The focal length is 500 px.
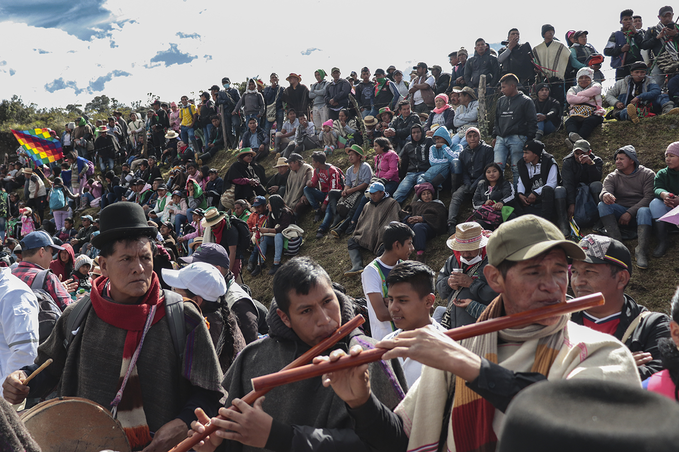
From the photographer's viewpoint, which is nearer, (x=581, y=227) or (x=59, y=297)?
(x=59, y=297)

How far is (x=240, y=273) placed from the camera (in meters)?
9.31

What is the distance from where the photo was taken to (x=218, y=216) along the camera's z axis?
937cm

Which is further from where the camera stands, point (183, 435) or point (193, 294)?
point (193, 294)

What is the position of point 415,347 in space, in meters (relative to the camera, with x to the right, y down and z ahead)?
(0.24, 0.38, 1.56)

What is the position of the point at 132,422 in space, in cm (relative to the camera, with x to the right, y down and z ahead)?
(-105, 100, 252)

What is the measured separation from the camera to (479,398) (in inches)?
66.1

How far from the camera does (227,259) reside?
16.9 feet

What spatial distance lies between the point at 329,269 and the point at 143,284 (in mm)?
7207

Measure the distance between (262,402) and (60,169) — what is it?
1015 inches

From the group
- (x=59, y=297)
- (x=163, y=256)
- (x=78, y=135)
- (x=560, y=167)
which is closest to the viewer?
(x=59, y=297)

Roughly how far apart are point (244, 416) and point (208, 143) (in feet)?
60.8

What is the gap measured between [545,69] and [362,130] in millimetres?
5010

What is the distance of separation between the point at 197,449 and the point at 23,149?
31706 millimetres

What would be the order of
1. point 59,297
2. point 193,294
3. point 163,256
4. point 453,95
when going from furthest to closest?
point 453,95 → point 163,256 → point 59,297 → point 193,294

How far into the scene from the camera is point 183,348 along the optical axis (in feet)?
8.51

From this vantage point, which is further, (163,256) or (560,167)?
(560,167)

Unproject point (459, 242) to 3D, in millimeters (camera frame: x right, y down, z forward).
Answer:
(1197, 165, 4973)

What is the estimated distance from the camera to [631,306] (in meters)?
2.86

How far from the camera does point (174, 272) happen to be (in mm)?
4027

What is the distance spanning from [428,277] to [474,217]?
15.7 feet

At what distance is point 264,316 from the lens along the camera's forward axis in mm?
4801

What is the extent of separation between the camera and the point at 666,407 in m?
0.73
